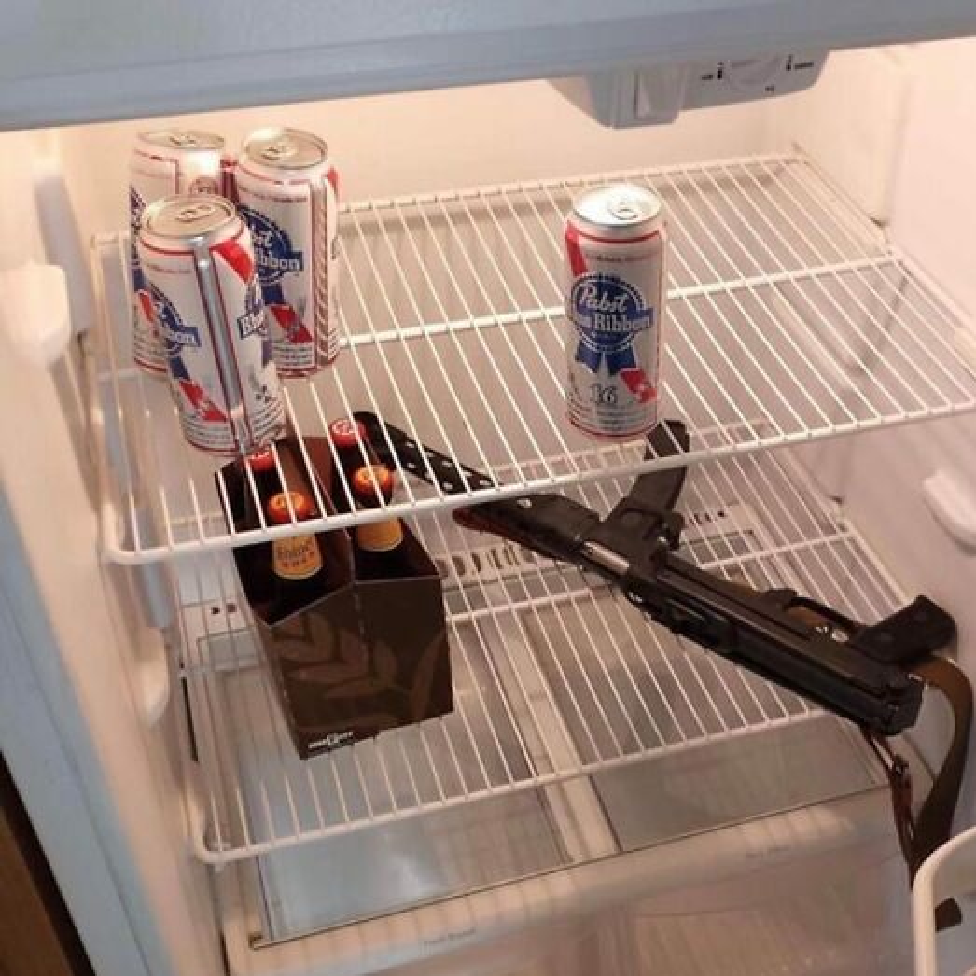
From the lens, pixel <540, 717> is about 5.2 ft away.
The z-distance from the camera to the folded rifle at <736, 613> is 4.6 ft.
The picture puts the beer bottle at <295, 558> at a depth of 4.5 ft.
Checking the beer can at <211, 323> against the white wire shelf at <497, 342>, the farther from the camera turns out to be the white wire shelf.
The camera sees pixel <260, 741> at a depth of 5.1 ft.
